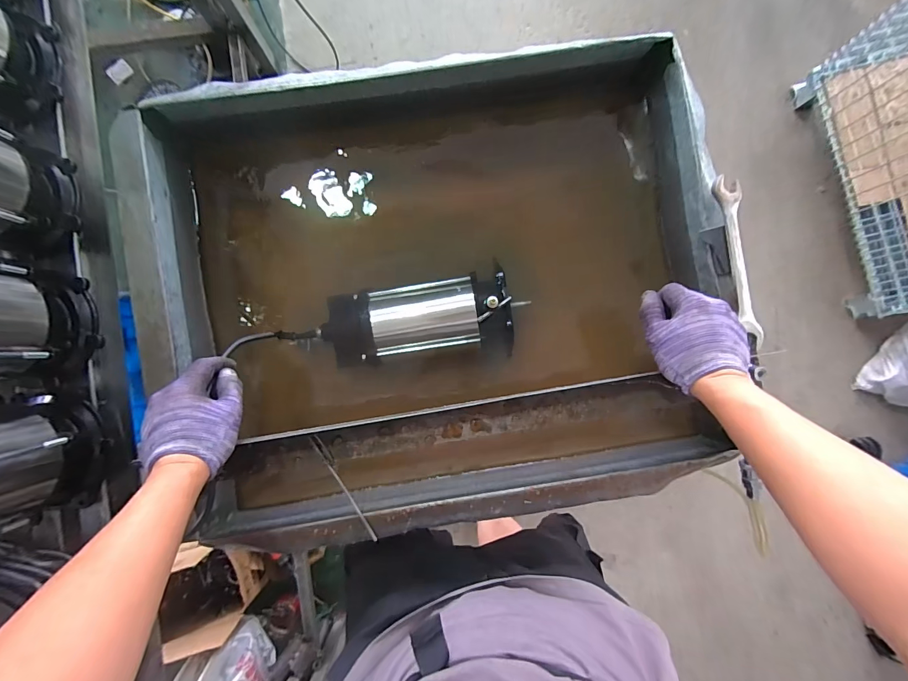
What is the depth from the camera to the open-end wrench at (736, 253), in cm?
49.3
